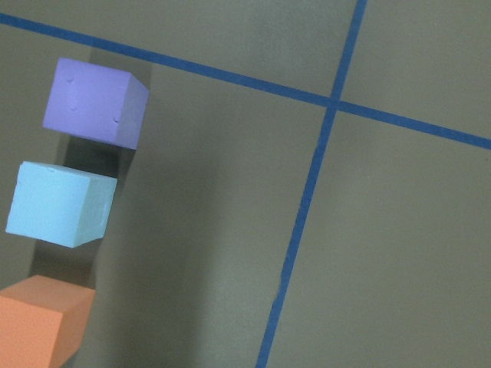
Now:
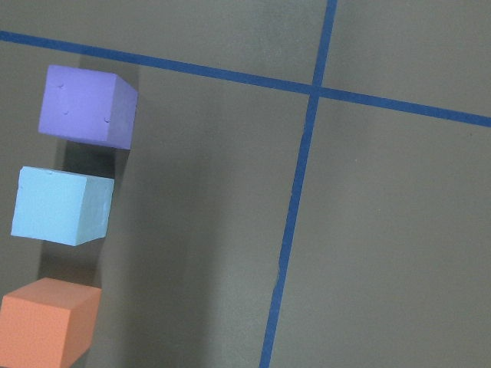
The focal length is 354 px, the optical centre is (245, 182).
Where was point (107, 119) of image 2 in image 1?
[117, 119]
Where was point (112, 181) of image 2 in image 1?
[115, 181]
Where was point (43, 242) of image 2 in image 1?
[38, 239]
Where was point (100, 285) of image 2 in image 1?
[94, 286]
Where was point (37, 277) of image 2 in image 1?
[28, 274]
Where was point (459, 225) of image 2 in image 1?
[469, 253]
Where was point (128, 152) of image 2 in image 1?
[133, 152]
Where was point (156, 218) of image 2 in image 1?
[158, 222]
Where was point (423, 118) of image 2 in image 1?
[441, 141]
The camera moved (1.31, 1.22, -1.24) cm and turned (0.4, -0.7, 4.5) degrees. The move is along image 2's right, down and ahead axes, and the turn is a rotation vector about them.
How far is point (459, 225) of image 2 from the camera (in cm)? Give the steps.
Same point in image 1: (469, 253)
Lens distortion: small
With the camera's turn undone = (469, 253) rotated by (-0.4, 0.7, -4.5) degrees = (480, 238)
Disparity in x = 480 - 459 = 21 px
Pixels from centre = 480 - 245 = 235 px
Depth = (focal length * move right - pixels from centre * move ahead) / disparity = (354 * 1.31 - 235 * (-1.24)) / 21 = (463.74 - (-291.4)) / 21 = 755.14 / 21 = 36.0 cm
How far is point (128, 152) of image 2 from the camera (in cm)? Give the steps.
Same point in image 1: (133, 152)
Lens distortion: small
With the camera's turn undone = (133, 152) rotated by (-0.4, 0.7, -4.5) degrees = (136, 163)
Disparity in y = 163 - 152 = 11 px
Pixels from centre = 163 - 182 = -19 px
Depth = (focal length * move down - pixels from centre * move ahead) / disparity = (354 * 1.22 - (-19) * (-1.24)) / 11 = (431.88 - 23.56) / 11 = 408.32 / 11 = 37.1 cm
